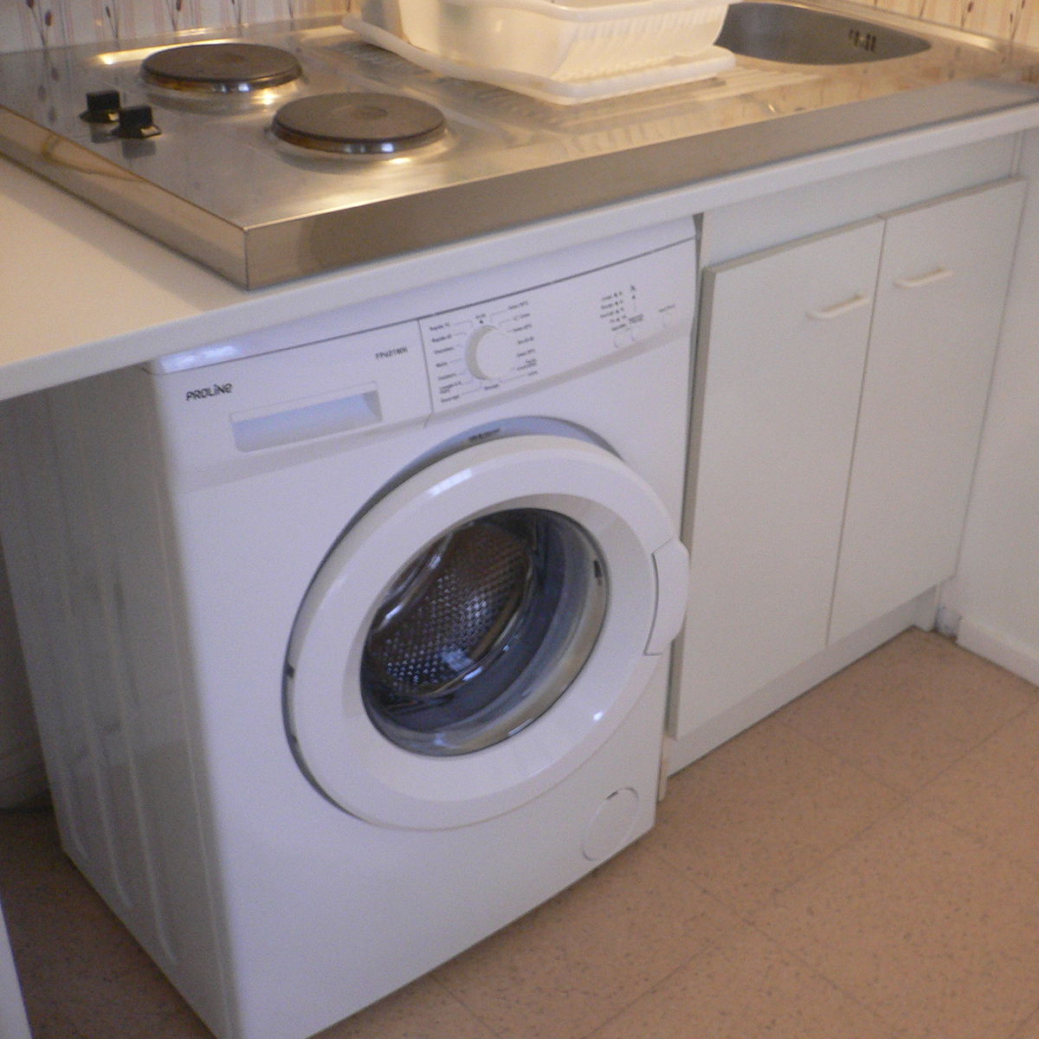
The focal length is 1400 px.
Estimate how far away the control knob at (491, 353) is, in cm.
129.4
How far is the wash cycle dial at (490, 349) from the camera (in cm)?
129.4
